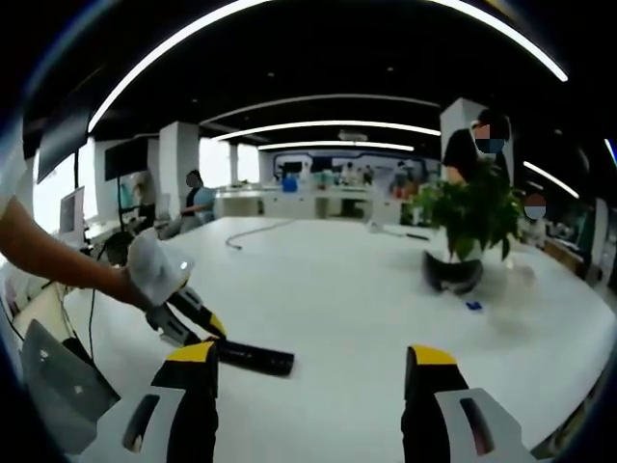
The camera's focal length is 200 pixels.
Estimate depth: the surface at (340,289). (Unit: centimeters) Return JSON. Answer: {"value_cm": 46}
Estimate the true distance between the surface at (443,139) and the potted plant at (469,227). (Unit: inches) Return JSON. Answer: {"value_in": 136}
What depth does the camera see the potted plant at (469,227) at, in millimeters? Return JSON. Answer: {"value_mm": 386}
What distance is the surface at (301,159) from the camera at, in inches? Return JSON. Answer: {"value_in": 206}
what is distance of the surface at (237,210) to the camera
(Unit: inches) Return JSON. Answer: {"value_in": 140}
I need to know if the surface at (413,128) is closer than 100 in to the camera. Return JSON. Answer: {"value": false}
